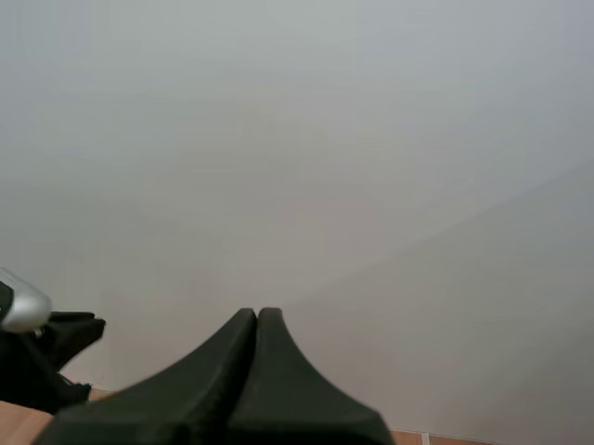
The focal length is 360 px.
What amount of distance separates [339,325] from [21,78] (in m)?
0.47

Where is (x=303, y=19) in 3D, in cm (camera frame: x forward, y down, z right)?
(30.7, -17.6, 0.3)

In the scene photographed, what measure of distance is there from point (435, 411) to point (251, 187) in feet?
1.56

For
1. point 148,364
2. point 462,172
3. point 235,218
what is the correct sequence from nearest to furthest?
1. point 462,172
2. point 235,218
3. point 148,364

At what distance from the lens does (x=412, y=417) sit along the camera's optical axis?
60.0 centimetres

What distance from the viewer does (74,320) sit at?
358 mm

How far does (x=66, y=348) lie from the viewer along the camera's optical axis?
13.11 inches

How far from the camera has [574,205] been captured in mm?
370

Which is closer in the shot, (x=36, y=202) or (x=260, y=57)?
(x=260, y=57)

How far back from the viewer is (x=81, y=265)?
1.656ft

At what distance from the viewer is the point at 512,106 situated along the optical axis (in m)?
0.33

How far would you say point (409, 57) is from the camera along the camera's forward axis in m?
0.31

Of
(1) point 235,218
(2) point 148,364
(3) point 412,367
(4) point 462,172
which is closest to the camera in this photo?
(4) point 462,172

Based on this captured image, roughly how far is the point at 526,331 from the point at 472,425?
0.23 metres

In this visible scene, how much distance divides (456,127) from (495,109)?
0.04 meters

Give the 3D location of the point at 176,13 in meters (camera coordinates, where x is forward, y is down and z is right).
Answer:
(0.315, -0.187, -0.108)

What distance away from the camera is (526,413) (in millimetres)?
556

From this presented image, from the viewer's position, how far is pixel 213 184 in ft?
1.32

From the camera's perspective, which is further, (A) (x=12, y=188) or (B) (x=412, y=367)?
(B) (x=412, y=367)

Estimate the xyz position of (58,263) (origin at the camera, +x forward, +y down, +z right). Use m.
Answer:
(0.508, 0.055, -0.342)

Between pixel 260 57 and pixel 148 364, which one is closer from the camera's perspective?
pixel 260 57

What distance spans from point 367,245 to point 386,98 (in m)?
0.17

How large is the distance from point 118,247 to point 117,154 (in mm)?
140
